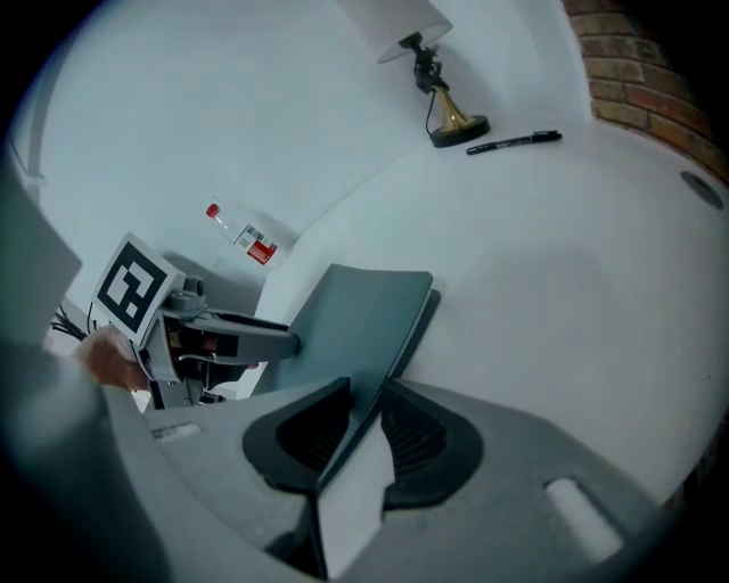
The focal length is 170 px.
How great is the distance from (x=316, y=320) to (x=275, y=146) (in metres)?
0.436

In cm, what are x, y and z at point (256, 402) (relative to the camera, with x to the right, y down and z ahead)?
(-5.2, 5.3, 6.6)

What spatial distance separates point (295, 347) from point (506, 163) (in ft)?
1.103

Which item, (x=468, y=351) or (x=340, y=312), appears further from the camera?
(x=340, y=312)

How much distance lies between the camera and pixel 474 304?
4.18 inches

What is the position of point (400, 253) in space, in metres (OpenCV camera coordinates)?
(0.037, -0.040, 0.178)

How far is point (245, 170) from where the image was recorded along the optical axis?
32.8cm

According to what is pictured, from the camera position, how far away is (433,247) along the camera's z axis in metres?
0.154

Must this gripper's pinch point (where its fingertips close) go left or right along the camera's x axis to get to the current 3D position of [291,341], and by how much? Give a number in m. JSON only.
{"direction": "left", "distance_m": 0.069}

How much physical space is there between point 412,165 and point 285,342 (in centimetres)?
38.3

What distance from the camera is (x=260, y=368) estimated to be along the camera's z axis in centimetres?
22.2

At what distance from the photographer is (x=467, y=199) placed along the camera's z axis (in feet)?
0.524

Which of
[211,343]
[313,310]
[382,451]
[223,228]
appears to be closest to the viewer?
[382,451]

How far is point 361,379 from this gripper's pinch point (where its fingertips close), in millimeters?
14

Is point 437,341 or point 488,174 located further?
point 488,174

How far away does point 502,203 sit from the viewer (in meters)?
0.129

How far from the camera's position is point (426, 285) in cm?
12.9

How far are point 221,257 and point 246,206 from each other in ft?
0.690

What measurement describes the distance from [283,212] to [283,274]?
0.190 meters

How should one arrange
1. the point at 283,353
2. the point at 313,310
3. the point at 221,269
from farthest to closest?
the point at 221,269 > the point at 313,310 > the point at 283,353

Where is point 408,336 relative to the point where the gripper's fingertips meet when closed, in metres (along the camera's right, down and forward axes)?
(0.037, -0.021, 0.012)

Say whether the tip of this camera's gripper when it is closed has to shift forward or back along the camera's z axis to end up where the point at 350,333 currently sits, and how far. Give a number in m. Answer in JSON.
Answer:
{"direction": "forward", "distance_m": 0.032}

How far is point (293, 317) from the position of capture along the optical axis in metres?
0.241

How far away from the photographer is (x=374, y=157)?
1.215 feet

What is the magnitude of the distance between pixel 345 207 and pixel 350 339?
33.7cm

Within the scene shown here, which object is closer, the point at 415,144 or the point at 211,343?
the point at 211,343

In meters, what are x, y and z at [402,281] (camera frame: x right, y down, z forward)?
(0.030, -0.008, 0.136)
